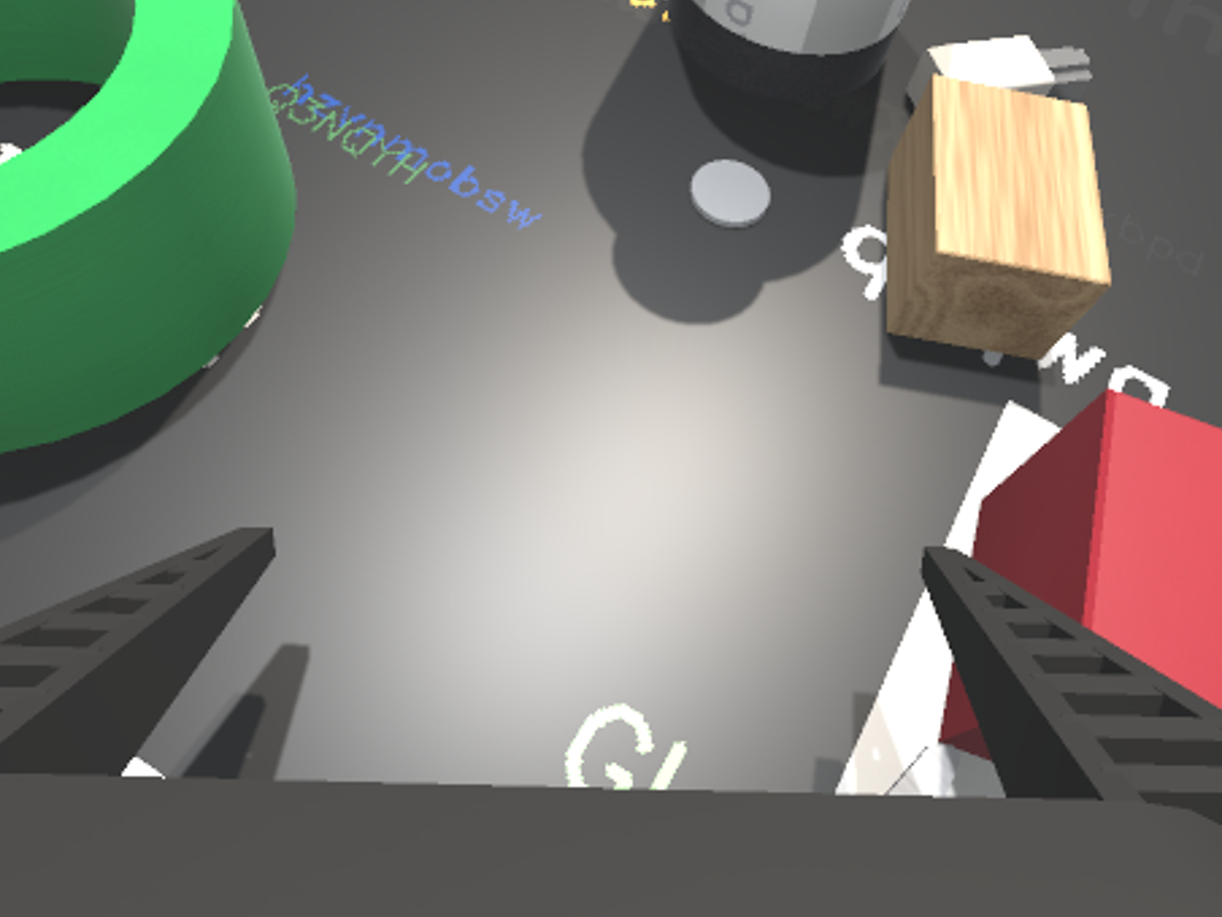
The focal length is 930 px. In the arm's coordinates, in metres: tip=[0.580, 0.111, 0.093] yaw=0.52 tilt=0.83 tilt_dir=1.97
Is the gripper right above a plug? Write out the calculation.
Plug: at (1007, 68)
Going straight down, the gripper lands at: (586, 620)
Error right in the picture ~ 0.094 m
Error up in the picture ~ 0.138 m
Picture right, in the arm's axes = (cos(yaw), sin(yaw)) = (cos(0.52), sin(0.52)) = (0.868, 0.497)
Picture up, in the arm's axes = (-sin(yaw), cos(yaw)) = (-0.497, 0.868)
Move = error right * picture right + error up * picture up = 0.094 * (0.868, 0.497) + 0.138 * (-0.497, 0.868) = (0.013, 0.167) m
Goal = tip + move = (0.580, 0.111) + (0.013, 0.167) = (0.593, 0.278) m
Length of the move = sqrt(0.013**2 + 0.167**2) = 0.168 m
Lined up (within 0.02 m)? 0.168 >= 0.02, so no
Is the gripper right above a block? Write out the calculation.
Block: at (993, 220)
Going straight down, the gripper lands at: (586, 620)
Error right in the picture ~ 0.074 m
Error up in the picture ~ 0.075 m
Picture right, in the arm's axes = (cos(yaw), sin(yaw)) = (cos(0.52), sin(0.52)) = (0.868, 0.497)
Picture up, in the arm's axes = (-sin(yaw), cos(yaw)) = (-0.497, 0.868)
Move = error right * picture right + error up * picture up = 0.074 * (0.868, 0.497) + 0.075 * (-0.497, 0.868) = (0.027, 0.102) m
Goal = tip + move = (0.580, 0.111) + (0.027, 0.102) = (0.607, 0.213) m
Length of the move = sqrt(0.027**2 + 0.102**2) = 0.106 m
Lined up (within 0.02 m)? 0.106 >= 0.02, so no
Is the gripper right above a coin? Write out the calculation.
Coin: at (731, 193)
Going straight down, the gripper lands at: (586, 620)
Error right in the picture ~ 0.027 m
Error up in the picture ~ 0.100 m
Picture right, in the arm's axes = (cos(yaw), sin(yaw)) = (cos(0.52), sin(0.52)) = (0.868, 0.497)
Picture up, in the arm's axes = (-sin(yaw), cos(yaw)) = (-0.497, 0.868)
Move = error right * picture right + error up * picture up = 0.027 * (0.868, 0.497) + 0.100 * (-0.497, 0.868) = (-0.026, 0.100) m
Goal = tip + move = (0.580, 0.111) + (-0.026, 0.100) = (0.554, 0.211) m
Length of the move = sqrt((-0.026)**2 + 0.100**2) = 0.103 m
Lined up (within 0.02 m)? 0.103 >= 0.02, so no
